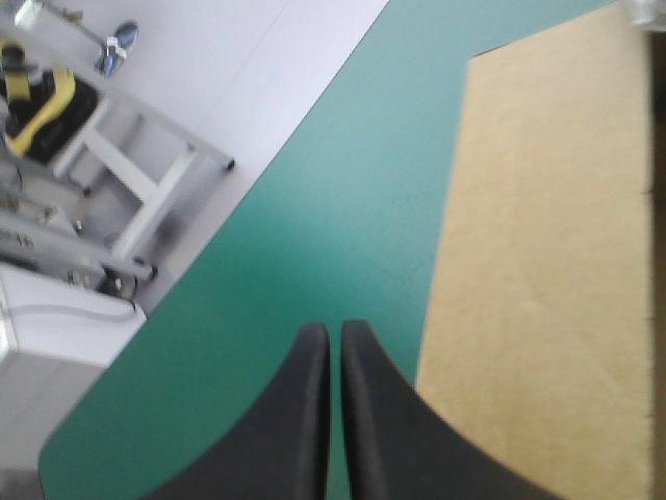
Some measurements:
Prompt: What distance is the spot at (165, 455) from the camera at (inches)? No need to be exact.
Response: 22in

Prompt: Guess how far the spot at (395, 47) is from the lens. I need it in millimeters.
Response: 611mm

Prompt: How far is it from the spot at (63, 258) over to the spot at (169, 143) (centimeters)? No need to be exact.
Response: 85cm

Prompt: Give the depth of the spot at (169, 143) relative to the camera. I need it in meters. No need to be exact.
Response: 2.79m

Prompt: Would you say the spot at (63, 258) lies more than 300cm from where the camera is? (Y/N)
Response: N

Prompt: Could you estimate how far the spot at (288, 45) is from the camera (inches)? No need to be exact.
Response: 92in

